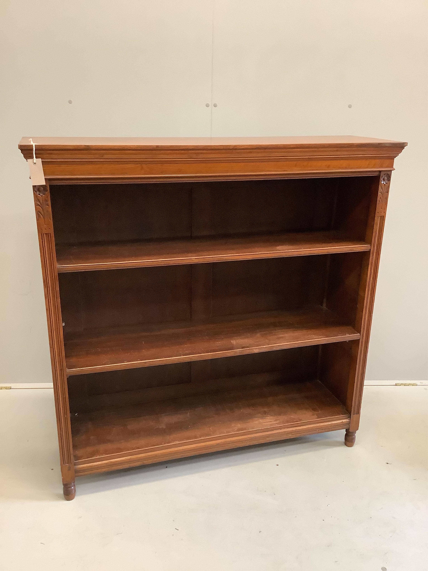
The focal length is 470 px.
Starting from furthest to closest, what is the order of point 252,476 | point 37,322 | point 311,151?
point 37,322 > point 252,476 > point 311,151

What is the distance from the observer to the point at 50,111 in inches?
81.7

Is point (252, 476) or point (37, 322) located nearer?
point (252, 476)

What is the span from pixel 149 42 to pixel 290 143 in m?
0.86

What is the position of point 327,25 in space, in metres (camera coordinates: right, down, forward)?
(0.52, -1.18, 2.12)

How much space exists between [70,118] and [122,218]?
55 cm

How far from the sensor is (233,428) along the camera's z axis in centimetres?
207

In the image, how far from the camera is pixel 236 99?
2.16 metres

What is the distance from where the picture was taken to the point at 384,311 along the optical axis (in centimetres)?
260

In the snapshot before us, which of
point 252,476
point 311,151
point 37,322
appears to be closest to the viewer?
point 311,151

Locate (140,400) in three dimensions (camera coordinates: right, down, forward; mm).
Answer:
(-358, 558, 2254)

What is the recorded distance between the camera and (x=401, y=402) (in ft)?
8.41

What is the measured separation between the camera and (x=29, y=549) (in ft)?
5.38

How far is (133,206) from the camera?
1.94 meters

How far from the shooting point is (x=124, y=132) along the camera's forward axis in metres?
2.13

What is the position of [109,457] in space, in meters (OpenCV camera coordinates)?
(-0.43, 0.70, 1.89)

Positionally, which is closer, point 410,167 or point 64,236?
point 64,236

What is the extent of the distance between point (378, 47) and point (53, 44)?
1.47m

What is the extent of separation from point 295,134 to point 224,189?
52 centimetres

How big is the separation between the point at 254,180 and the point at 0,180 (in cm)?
118

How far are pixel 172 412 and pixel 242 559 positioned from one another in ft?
2.40

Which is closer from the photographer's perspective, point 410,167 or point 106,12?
point 106,12

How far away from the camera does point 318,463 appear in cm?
210
